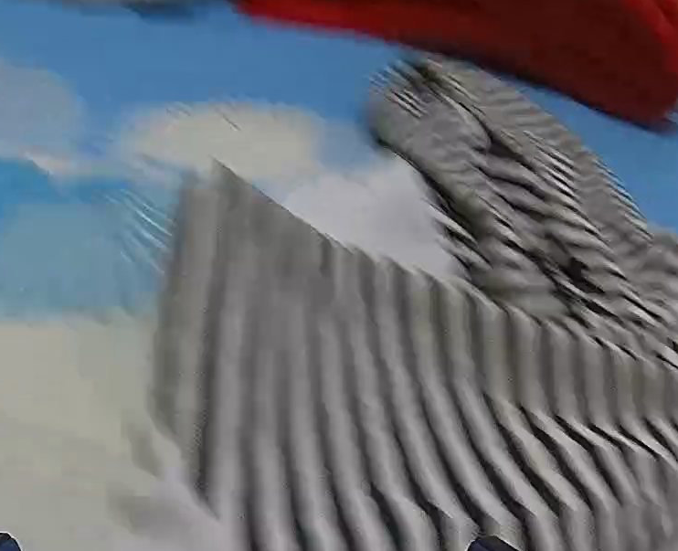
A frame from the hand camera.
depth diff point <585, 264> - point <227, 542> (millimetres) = 182
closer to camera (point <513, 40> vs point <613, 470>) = point <613, 470>
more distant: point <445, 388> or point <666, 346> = point <666, 346>
